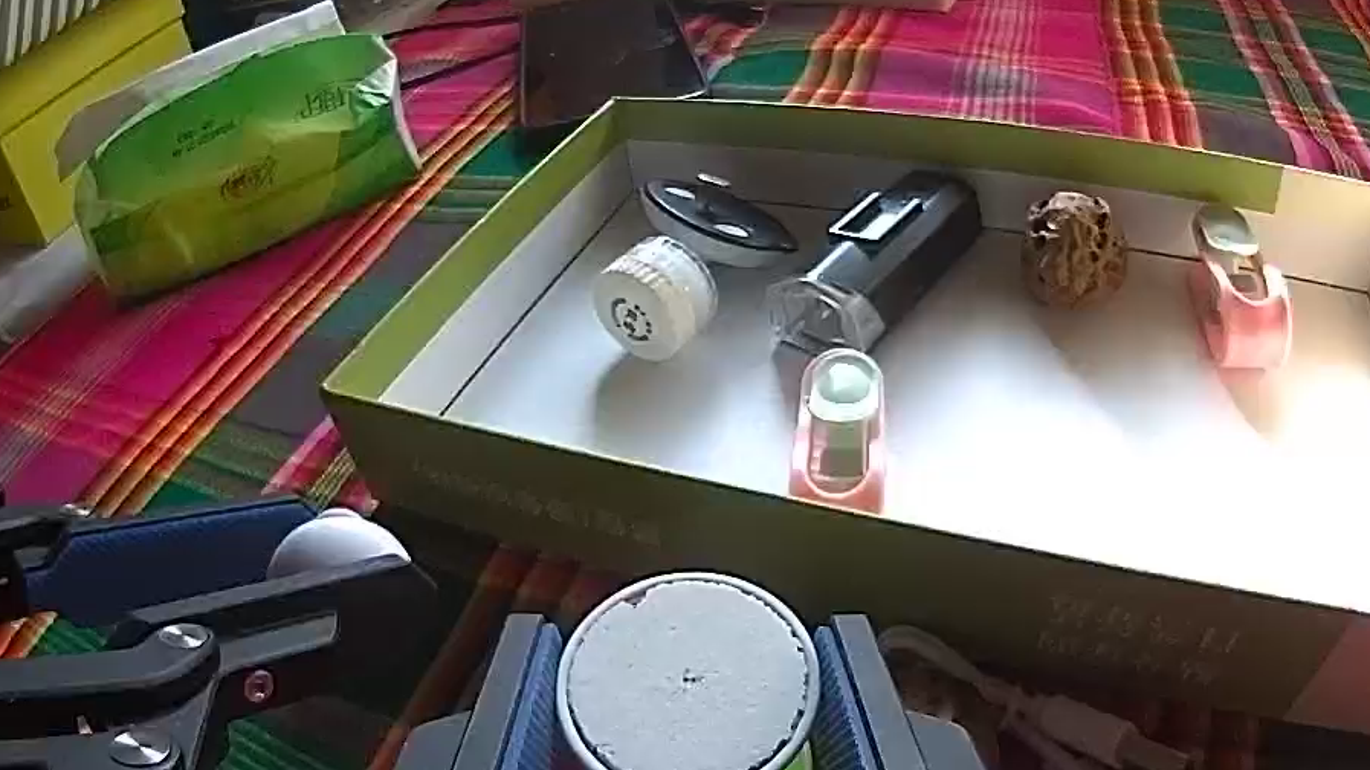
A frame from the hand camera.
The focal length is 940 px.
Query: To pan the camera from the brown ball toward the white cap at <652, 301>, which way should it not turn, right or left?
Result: right
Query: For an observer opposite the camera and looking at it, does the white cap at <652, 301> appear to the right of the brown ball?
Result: yes
